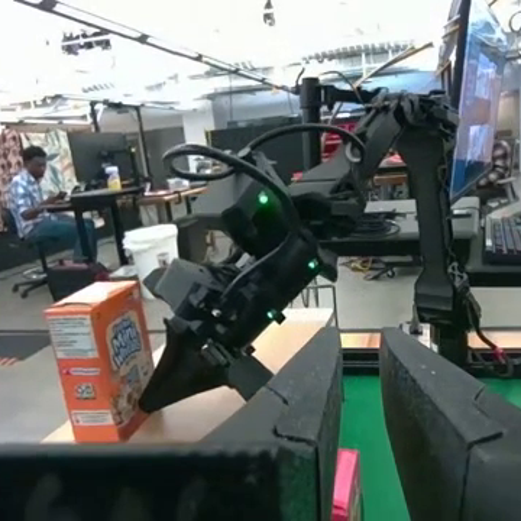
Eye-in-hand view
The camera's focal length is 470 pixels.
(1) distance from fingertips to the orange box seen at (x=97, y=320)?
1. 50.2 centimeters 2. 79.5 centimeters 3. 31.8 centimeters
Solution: 3. 31.8 centimeters
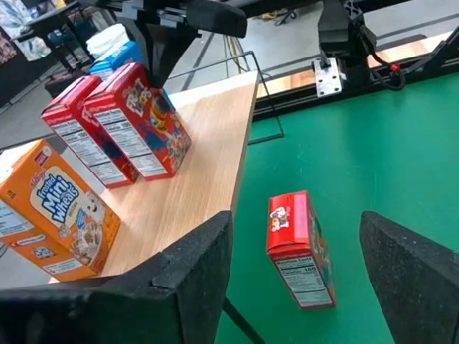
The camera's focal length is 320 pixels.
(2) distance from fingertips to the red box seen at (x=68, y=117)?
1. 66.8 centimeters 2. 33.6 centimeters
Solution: 2. 33.6 centimeters
